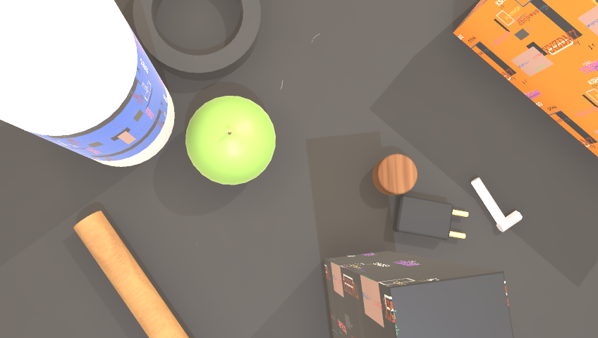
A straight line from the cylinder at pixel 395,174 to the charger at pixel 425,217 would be 45 mm long.
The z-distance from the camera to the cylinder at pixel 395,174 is 449 mm.
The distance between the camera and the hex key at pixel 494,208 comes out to 469 mm.
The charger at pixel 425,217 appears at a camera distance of 454 mm.
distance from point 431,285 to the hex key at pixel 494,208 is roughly 248 mm
